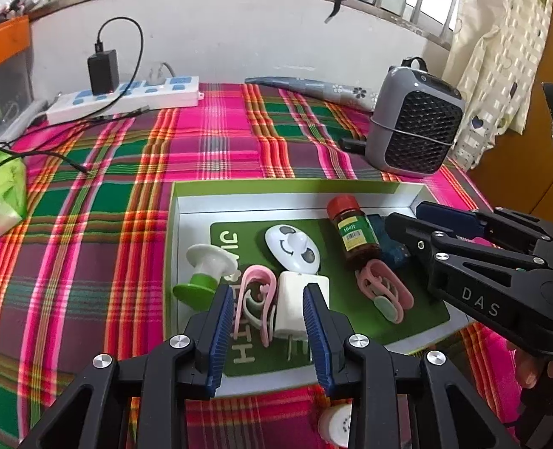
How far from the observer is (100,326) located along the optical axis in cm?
13.3

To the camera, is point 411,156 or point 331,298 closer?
point 331,298

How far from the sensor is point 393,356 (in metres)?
0.074

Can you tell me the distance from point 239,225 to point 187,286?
8.2 centimetres

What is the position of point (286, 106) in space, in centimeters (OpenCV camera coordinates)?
(1.7, -18.5, 38.2)

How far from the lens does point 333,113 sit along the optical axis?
398mm

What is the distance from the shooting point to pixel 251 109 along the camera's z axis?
354mm

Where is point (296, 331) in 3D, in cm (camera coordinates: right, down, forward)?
(1.2, 6.1, 14.0)

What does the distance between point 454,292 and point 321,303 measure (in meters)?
0.059

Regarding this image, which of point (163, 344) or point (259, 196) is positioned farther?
point (259, 196)

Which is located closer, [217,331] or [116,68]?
[217,331]

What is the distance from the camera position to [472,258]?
10.3cm

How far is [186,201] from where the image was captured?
19.4 centimetres

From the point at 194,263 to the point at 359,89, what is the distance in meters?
0.403

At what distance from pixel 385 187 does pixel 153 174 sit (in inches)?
8.69

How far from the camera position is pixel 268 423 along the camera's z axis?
0.117 meters

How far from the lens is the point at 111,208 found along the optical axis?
194 mm
